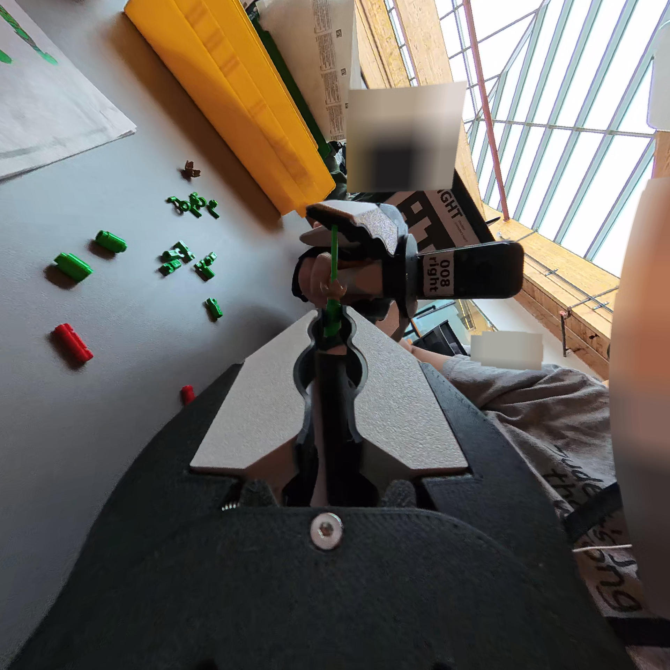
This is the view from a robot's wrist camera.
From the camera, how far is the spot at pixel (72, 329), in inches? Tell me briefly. The spot at pixel (72, 329) sits 4.2 inches from the camera.
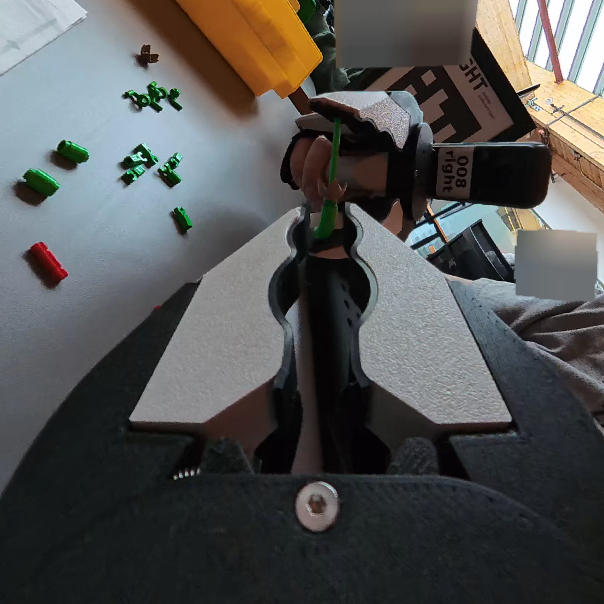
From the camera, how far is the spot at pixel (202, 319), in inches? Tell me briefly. The spot at pixel (202, 319) sits 3.5 inches from the camera.
